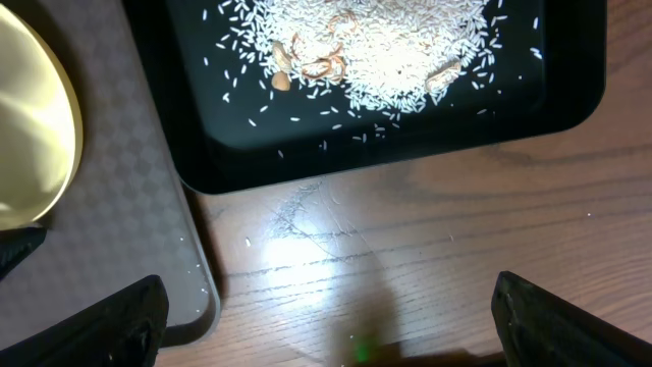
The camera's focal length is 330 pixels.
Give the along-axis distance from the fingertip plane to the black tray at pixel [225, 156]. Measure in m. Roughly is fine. 0.17 meters
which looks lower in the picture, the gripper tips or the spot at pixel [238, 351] the spot at pixel [238, 351]
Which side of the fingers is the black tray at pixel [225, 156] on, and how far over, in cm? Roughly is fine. left: 8 centimeters
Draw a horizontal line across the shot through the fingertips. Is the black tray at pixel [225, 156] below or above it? above
